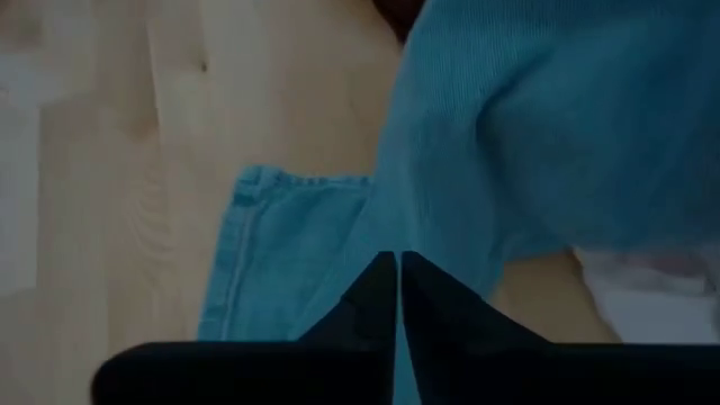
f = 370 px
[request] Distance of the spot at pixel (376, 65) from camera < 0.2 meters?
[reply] No.
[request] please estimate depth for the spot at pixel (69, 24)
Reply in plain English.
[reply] 0.29 meters from the camera.
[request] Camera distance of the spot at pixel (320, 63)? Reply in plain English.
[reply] The camera is 0.26 meters from the spot at pixel (320, 63).
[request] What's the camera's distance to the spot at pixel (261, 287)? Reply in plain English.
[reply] Maybe 0.20 meters.
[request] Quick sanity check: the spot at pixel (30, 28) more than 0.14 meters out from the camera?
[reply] Yes.
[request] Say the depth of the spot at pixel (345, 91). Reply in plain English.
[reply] Around 0.25 meters.
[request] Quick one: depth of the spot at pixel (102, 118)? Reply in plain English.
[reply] About 0.26 meters from the camera.
